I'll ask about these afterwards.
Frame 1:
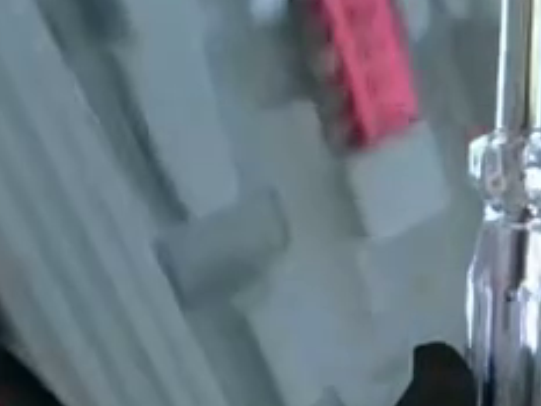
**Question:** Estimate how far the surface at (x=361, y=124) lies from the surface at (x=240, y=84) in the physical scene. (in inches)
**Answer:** 1.3

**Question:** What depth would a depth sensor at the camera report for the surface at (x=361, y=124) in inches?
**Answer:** 7.1

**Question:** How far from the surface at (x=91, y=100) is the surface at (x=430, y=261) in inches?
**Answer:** 3.8

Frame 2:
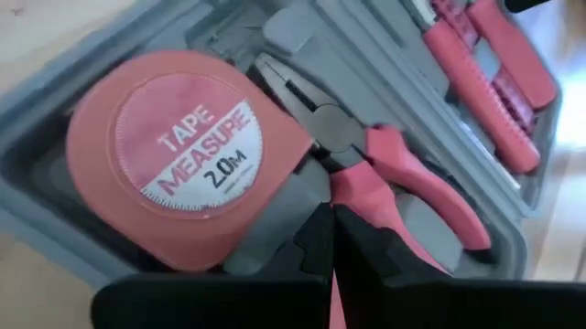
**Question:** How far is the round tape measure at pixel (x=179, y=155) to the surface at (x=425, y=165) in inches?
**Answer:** 4.3

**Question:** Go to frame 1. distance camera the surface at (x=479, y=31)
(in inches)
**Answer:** 8.0

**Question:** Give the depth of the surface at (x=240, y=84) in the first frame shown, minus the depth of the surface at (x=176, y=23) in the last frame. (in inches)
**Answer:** 2.7

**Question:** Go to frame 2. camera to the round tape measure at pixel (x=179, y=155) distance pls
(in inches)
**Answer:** 3.1

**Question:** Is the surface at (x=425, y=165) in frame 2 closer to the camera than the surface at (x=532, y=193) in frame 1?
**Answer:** no

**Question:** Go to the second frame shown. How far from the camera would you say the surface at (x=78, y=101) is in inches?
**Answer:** 3.2

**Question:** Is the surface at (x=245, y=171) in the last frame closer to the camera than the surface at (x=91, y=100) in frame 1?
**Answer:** yes

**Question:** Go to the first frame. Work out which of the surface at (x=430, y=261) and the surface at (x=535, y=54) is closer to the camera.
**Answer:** surface at (x=535, y=54)

